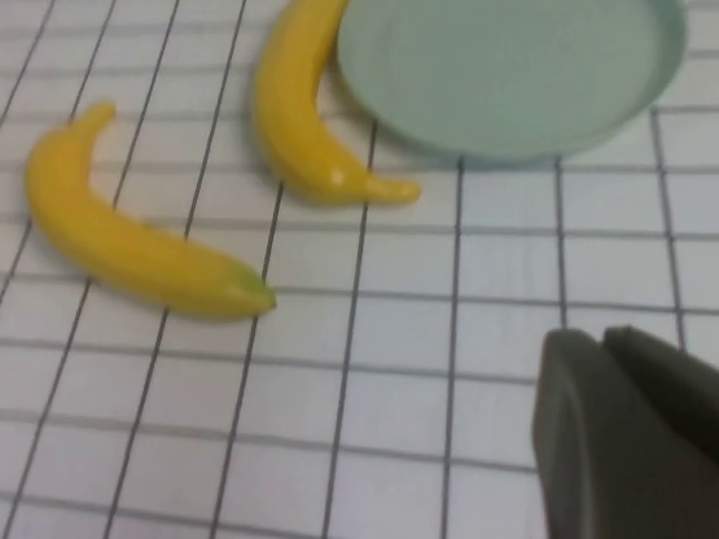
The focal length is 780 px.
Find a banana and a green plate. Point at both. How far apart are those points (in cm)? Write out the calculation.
Banana: pixel (130, 254), depth ≈ 39.9 cm
Green plate: pixel (507, 43), depth ≈ 46.0 cm
Gap in the image plane ≈ 24.0 cm
Depth gap = 46.0 - 39.9 = 6.1 cm
Straight-line distance = sqrt(gap in the image plane^2 + depth gap^2) = sqrt(24.0^2 + 6.1^2) = 24.8 cm
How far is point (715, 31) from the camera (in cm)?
44.1
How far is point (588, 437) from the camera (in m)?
0.090
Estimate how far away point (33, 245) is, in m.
0.456
